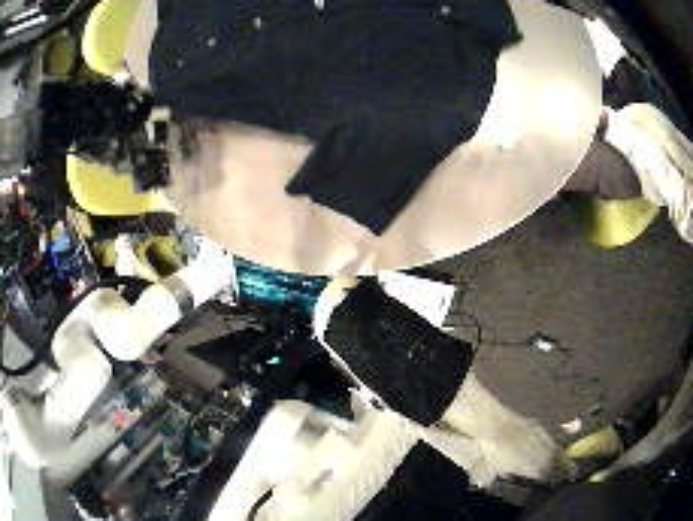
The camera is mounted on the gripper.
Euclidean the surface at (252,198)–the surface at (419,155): 256 mm
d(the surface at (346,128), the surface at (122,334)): 478 mm
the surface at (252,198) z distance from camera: 350 mm
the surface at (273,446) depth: 168 mm
